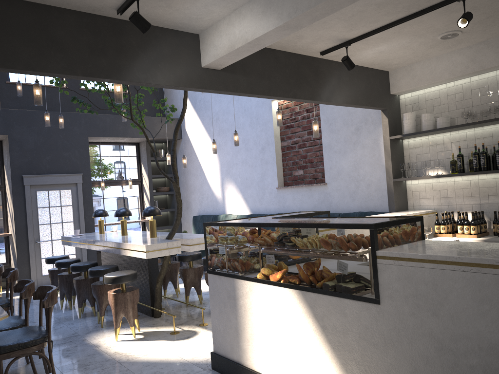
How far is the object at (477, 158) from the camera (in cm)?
491.2
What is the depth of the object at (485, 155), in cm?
484.6
